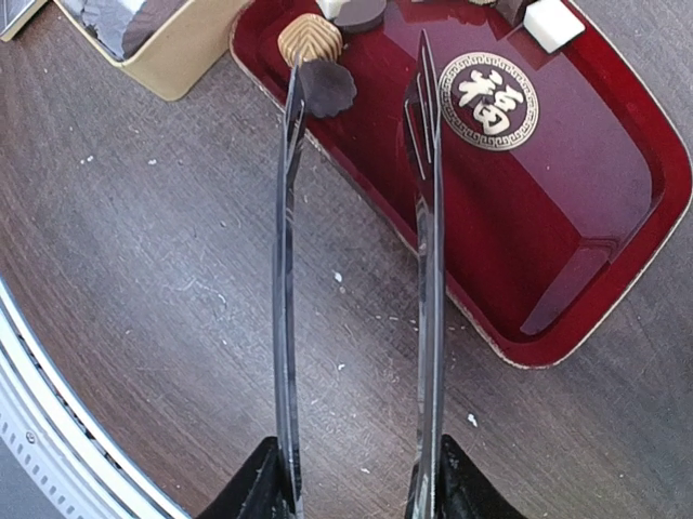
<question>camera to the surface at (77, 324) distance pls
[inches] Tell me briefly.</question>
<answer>Roughly 7.3 inches from the viewpoint.</answer>
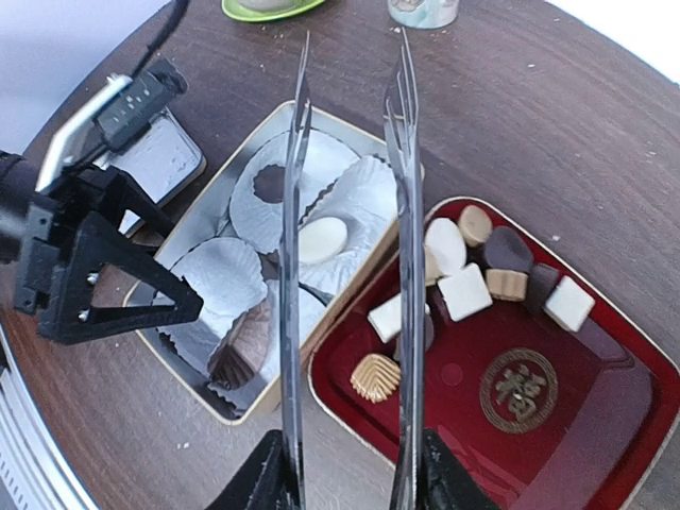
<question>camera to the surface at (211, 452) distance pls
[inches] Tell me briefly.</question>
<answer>Roughly 8.5 inches from the viewpoint.</answer>
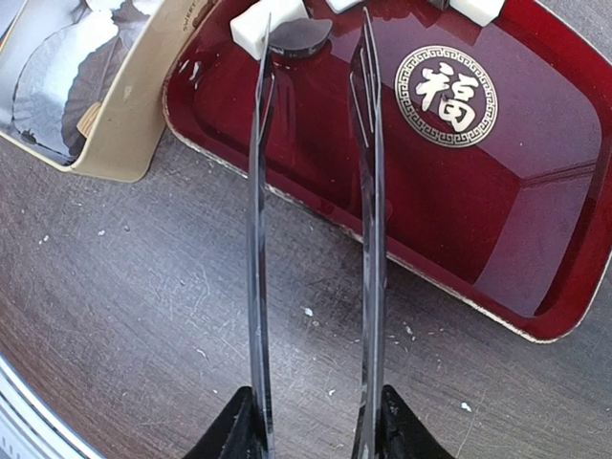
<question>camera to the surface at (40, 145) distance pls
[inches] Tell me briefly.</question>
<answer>Roughly 5.0 inches from the viewpoint.</answer>
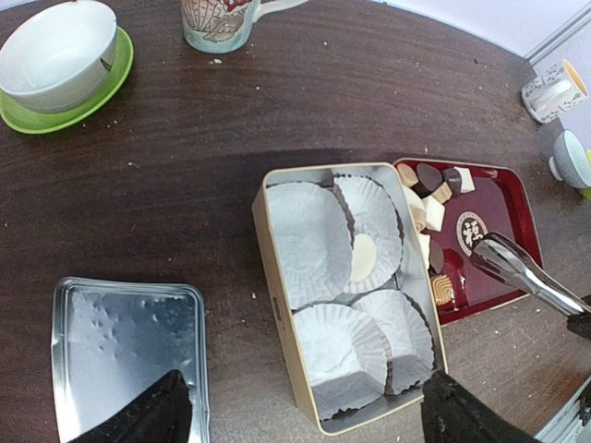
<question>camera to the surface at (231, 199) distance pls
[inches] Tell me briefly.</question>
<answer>Roughly 9.9 inches from the viewpoint.</answer>
